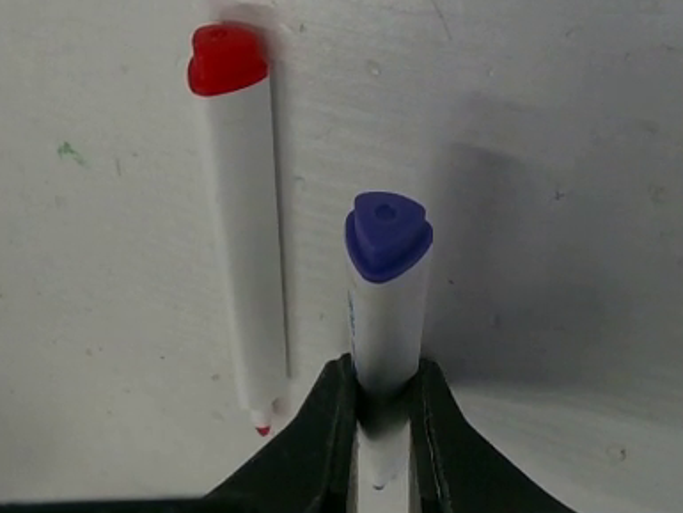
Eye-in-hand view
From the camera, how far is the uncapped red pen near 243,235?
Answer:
about 0.130 meters
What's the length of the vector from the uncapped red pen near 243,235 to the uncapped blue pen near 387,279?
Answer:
about 0.033 meters
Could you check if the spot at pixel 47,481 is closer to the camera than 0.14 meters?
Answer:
no
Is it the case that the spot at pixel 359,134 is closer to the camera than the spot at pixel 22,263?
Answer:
yes
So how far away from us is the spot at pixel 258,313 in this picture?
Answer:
about 0.145 meters
